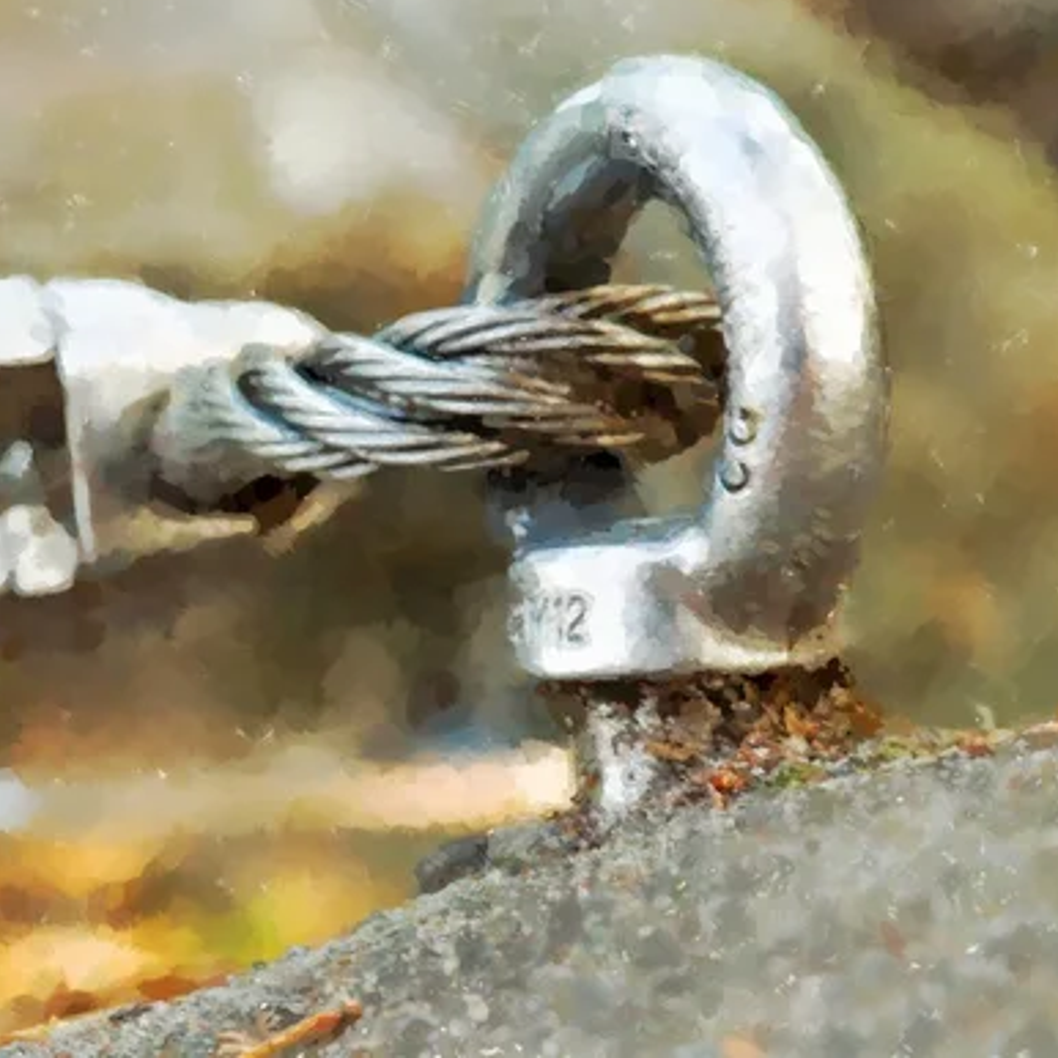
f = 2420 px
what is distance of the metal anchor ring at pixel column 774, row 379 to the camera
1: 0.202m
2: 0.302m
1
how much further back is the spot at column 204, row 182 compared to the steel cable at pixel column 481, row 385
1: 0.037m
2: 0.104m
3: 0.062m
3
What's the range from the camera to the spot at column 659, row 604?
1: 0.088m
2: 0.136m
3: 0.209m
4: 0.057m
3
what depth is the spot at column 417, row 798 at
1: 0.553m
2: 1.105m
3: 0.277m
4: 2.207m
3
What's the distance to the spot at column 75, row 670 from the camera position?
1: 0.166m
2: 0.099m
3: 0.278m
3
